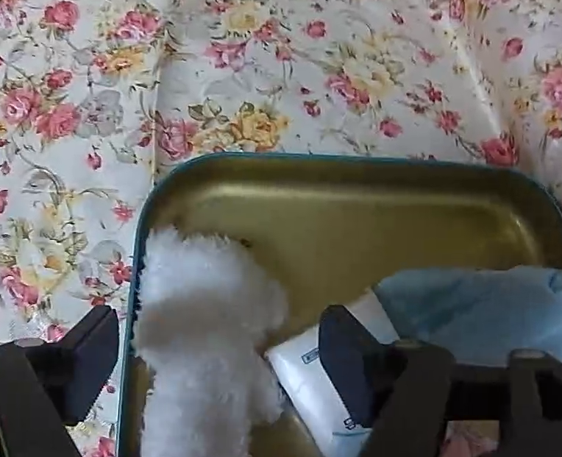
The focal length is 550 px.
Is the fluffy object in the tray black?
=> No, it's white.
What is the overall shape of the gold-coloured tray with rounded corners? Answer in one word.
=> Rectangular
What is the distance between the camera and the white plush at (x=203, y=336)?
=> approximately 19.0 centimeters
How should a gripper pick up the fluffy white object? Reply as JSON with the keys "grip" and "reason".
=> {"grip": "gentle squeeze around the middle", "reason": "it looks soft and furry, so it should compress easily"}
